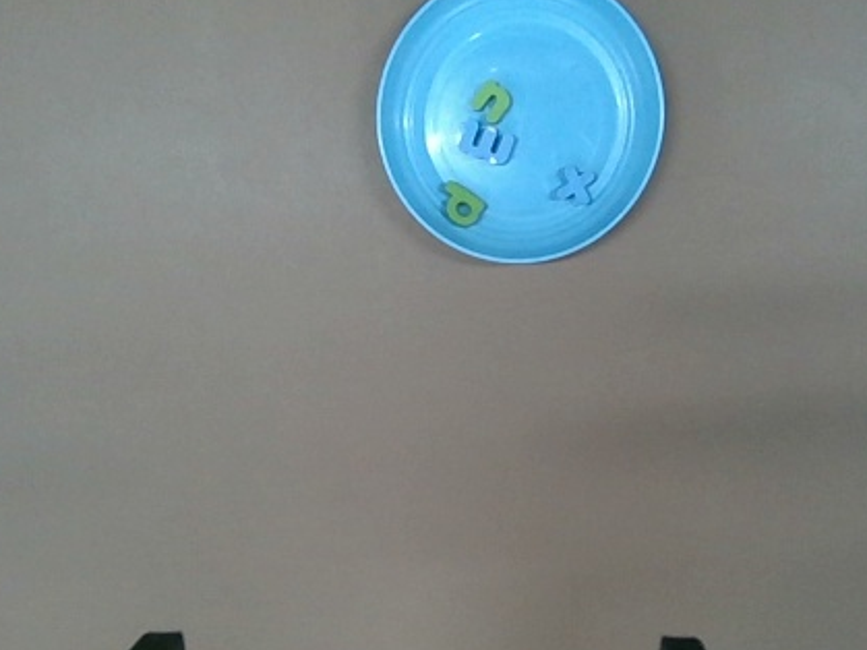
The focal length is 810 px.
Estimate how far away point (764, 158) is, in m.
0.579
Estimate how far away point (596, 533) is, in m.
0.642
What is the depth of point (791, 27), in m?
0.560
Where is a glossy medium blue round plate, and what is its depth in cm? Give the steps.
Pixel: (522, 85)
Edges: (377, 113), (663, 113)
Apparent span = 663 - 377 = 286 px
Physical span ~ 19.9 cm
Depth = focal length * physical span / apparent span = 810 * 19.9 / 286 = 56.4 cm
